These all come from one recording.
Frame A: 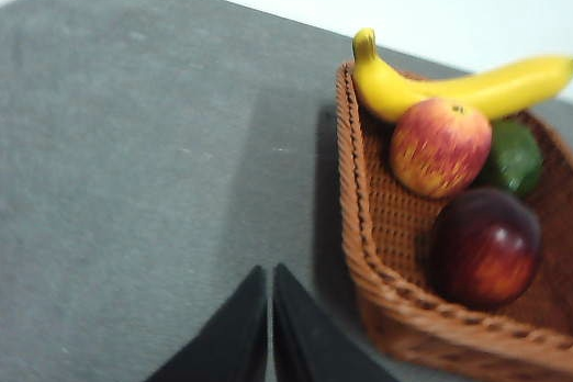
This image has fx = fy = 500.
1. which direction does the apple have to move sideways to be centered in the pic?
left
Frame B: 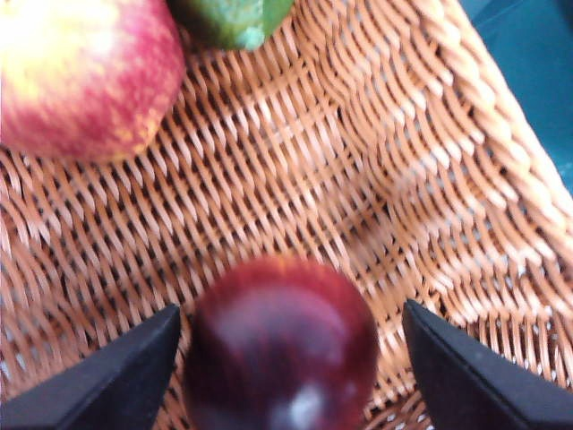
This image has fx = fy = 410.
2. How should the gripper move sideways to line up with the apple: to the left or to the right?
left
